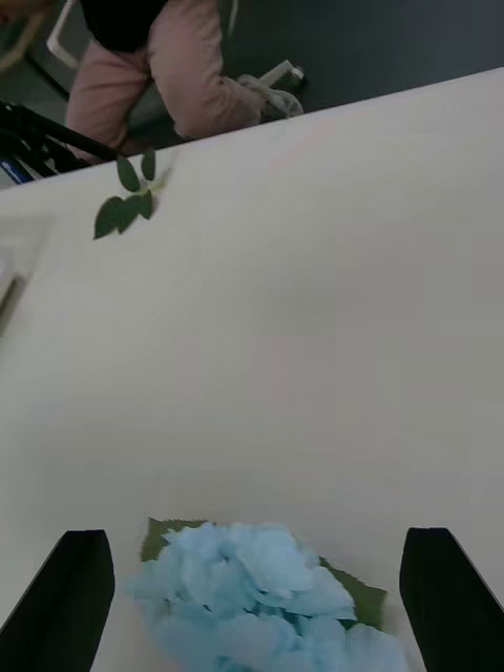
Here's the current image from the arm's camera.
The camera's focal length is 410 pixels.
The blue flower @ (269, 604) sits 9.1 in from the camera.
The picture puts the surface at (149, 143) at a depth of 58.4 in.
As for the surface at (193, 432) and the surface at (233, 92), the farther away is the surface at (233, 92).
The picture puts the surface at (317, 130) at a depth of 16.8 in.
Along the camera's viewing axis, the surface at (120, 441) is 16.5 in out.
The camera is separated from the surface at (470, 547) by 9.2 in.
